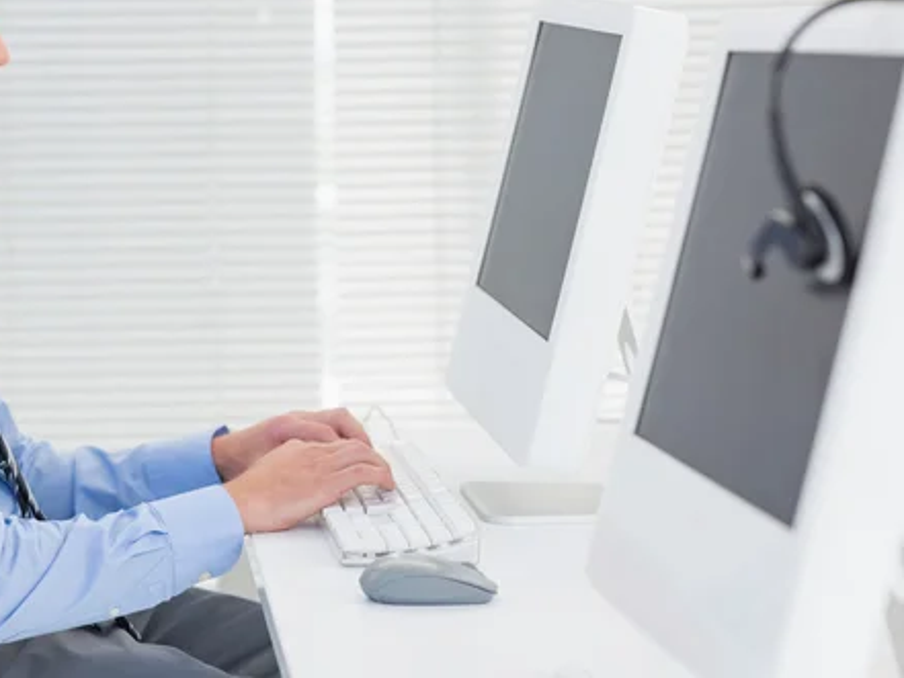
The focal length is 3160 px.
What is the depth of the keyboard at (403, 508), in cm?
260.3
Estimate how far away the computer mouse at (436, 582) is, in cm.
245.5
